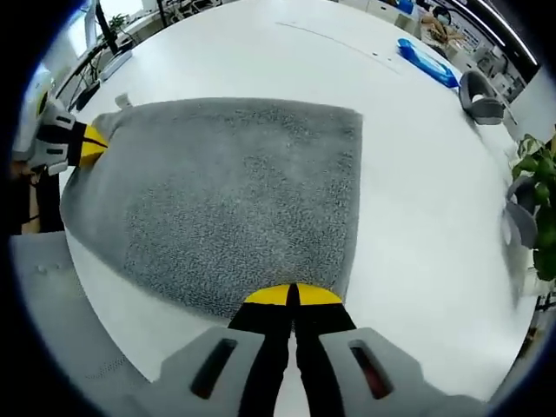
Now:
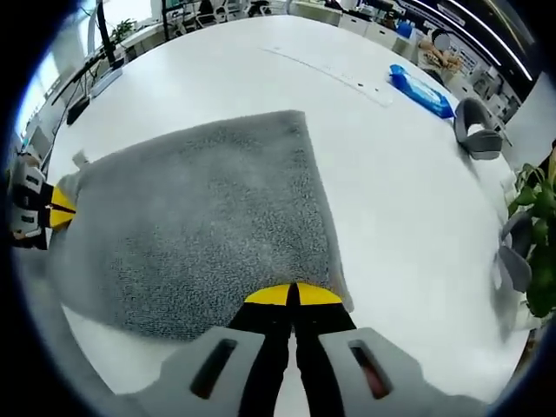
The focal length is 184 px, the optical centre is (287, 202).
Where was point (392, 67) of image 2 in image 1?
[399, 40]
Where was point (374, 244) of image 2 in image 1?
[405, 176]
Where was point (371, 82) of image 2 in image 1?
[383, 53]
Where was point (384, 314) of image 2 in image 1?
[421, 237]
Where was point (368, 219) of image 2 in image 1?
[398, 156]
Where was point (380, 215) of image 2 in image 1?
[407, 155]
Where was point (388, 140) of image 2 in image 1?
[404, 99]
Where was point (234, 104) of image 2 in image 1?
[269, 66]
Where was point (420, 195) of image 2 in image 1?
[435, 145]
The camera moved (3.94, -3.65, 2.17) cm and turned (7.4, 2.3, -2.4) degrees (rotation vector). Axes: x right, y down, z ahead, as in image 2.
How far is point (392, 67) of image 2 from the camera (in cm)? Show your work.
Match in image 1: (399, 40)
Lens distortion: too large to triangulate
Estimated depth ≈ 30.7 cm
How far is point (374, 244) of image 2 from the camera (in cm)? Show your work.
Match in image 1: (405, 176)
Lens distortion: too large to triangulate
Estimated depth ≈ 14.3 cm
